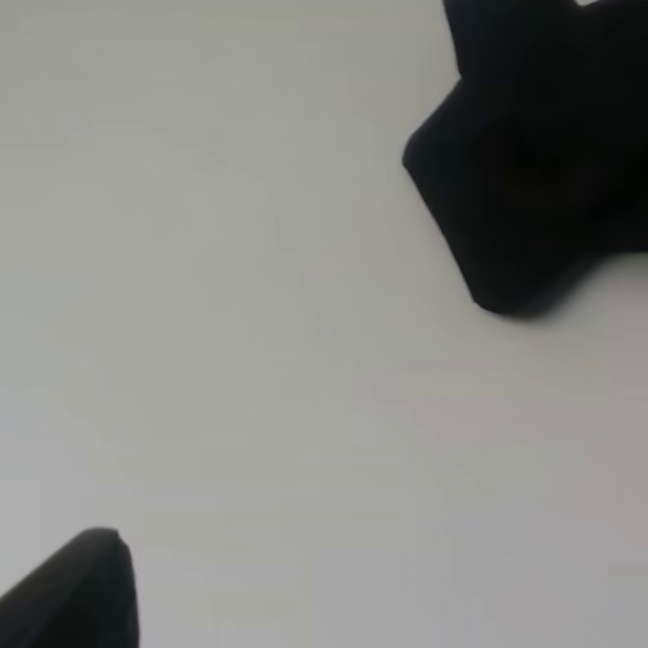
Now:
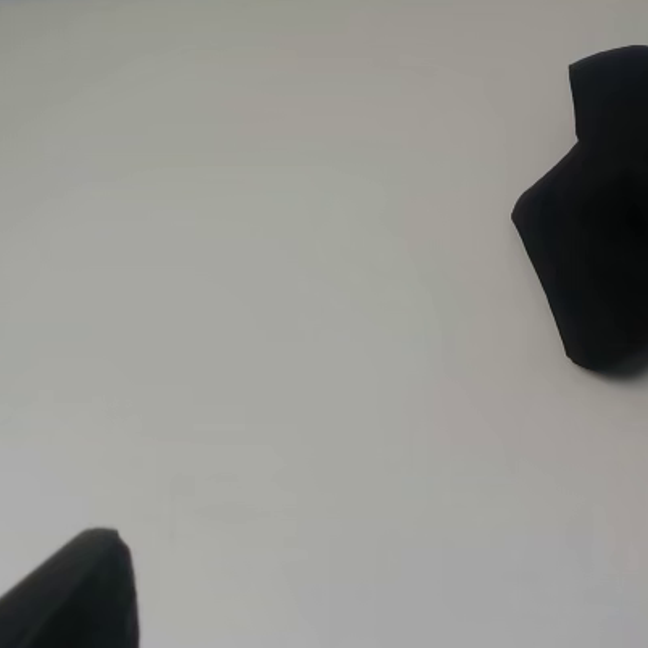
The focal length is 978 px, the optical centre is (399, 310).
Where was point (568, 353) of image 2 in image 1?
[474, 298]
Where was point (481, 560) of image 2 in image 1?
[408, 522]
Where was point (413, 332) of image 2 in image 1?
[313, 295]
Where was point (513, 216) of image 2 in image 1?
[404, 162]
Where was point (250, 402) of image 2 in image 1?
[149, 387]
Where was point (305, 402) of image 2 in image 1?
[208, 381]
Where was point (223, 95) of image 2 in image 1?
[79, 59]
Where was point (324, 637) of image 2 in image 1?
[257, 623]
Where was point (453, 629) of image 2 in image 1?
[388, 596]
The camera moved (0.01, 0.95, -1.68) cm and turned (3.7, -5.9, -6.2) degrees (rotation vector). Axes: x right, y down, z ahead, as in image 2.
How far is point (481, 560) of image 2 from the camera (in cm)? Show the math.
In image 1: (408, 522)
Lens distortion: small
With the camera's turn undone = (408, 522) rotated by (-3.7, 5.9, 6.2) degrees = (483, 596)
Parallax in y = 596 - 560 = 36 px
Pixels from centre = 596 - 310 = 286 px
Depth = (focal length * move down - pixels from centre * move ahead) / parallax = (978 * 0.95 - 286 * (-1.68)) / 36 = (929.1 - (-480.48)) / 36 = 1409.58 / 36 = 39.2 cm
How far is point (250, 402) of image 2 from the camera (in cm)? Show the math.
In image 1: (149, 387)
Lens distortion: small
With the camera's turn undone = (149, 387) rotated by (-3.7, 5.9, 6.2) degrees = (242, 427)
Parallax in y = 427 - 402 = 25 px
Pixels from centre = 427 - 310 = 117 px
Depth = (focal length * move down - pixels from centre * move ahead) / parallax = (978 * 0.95 - 117 * (-1.68)) / 25 = (929.1 - (-196.56)) / 25 = 1125.66 / 25 = 45.0 cm
